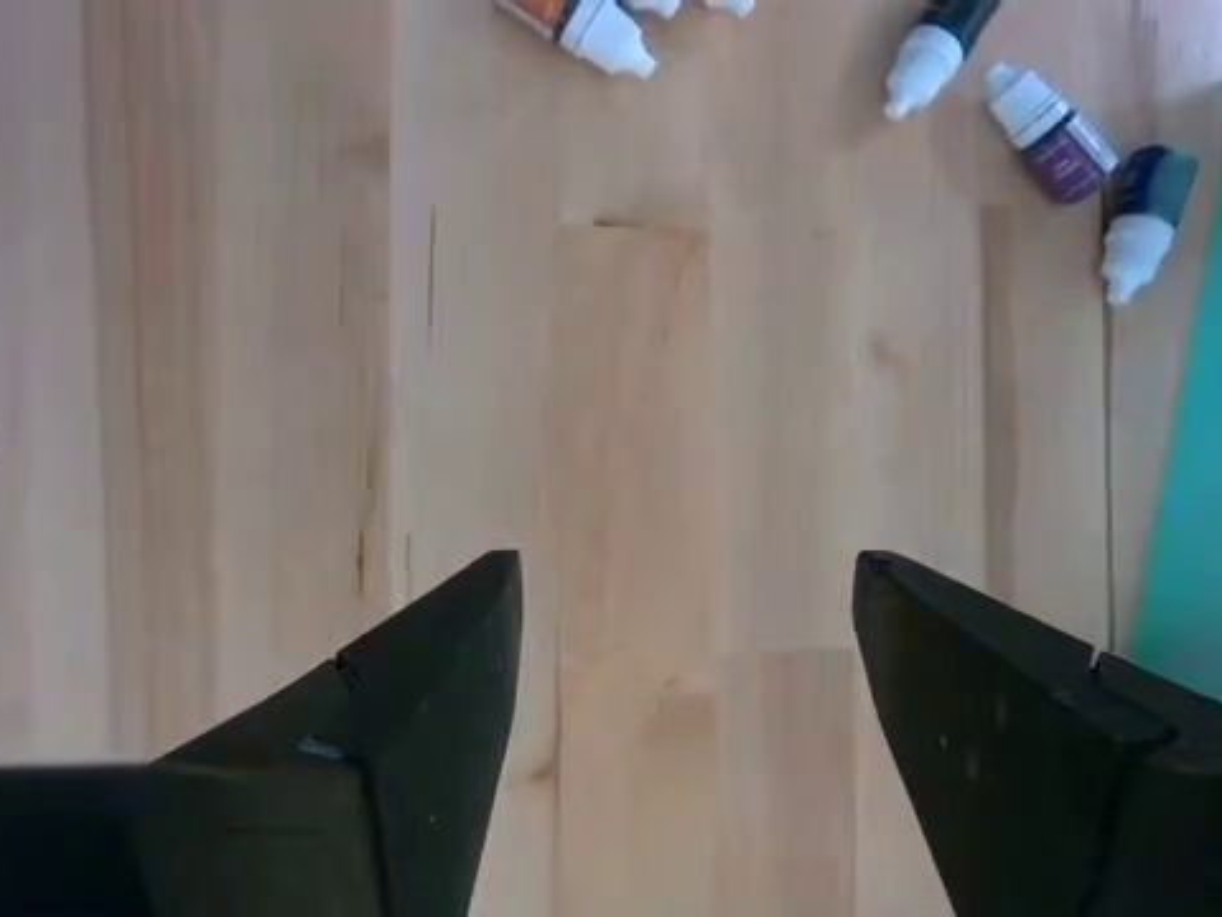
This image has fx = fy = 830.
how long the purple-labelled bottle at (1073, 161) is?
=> ~4.7 cm
